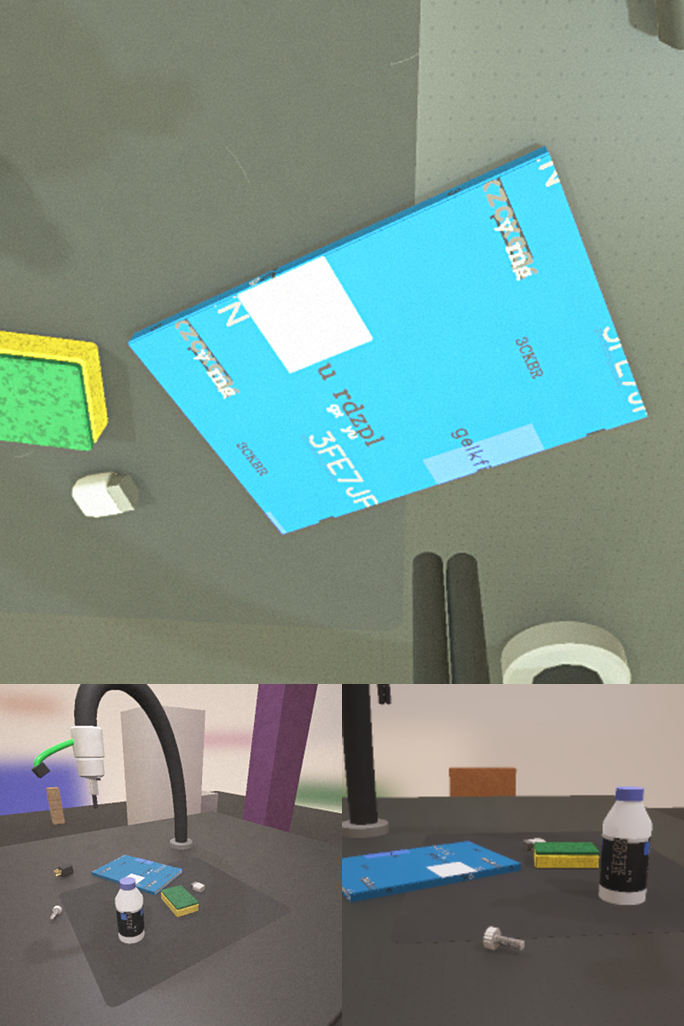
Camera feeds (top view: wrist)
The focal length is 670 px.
Q: What's the forward offset of the sponge from the fingertips along the tool axis (meters)? Return JSON.
A: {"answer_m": 0.192}
Q: Fingertips to the plug located at [105, 493], what's the distance (meters)? Return JSON.
A: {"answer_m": 0.333}
Q: how far forward along the approach axis is the book relative to the finger tips
Report lengths in meters. Return JSON.
A: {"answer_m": 0.203}
Q: Is the sponge to the gripper's left or to its right? Return JSON.
A: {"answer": "left"}
